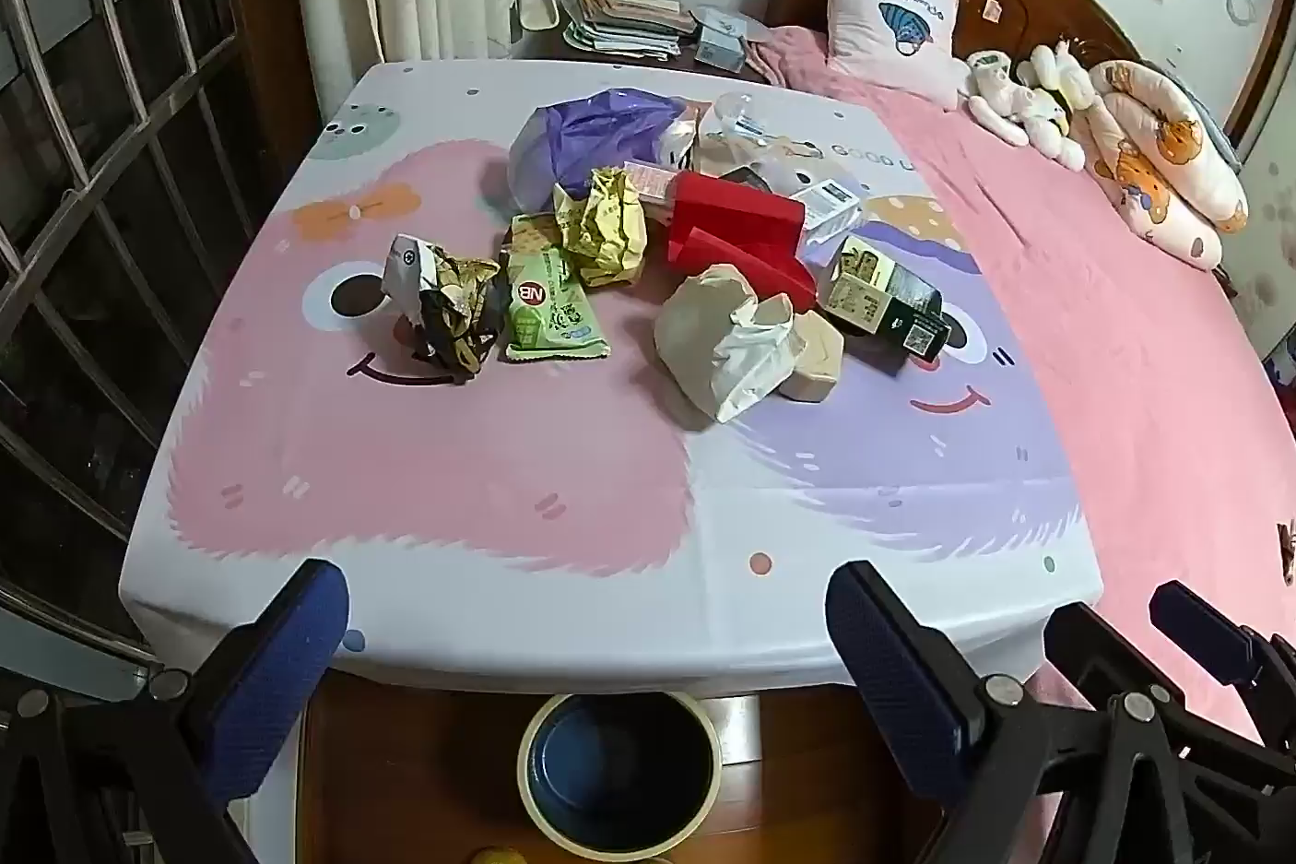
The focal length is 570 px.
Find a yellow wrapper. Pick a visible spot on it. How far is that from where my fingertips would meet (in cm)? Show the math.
Where the fingertips would meet: pixel (579, 551), depth ≈ 13.1 cm
Yellow wrapper: pixel (606, 232), depth ≈ 34.0 cm
Ahead = object depth − fingertip depth = 34.0 − 13.1 = 20.9 cm
Right of the fingertips ≈ 1.6 cm
Down from the fingertips ≈ -14.0 cm
Total distance = √(ahead² + right² + down²) = √(20.9² + 1.6² + (-14.0)²) = 25.2 cm
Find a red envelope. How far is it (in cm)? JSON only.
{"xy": [748, 229], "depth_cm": 35.7}
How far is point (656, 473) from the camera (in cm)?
31.0
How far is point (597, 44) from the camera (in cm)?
102.1
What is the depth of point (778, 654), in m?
0.26
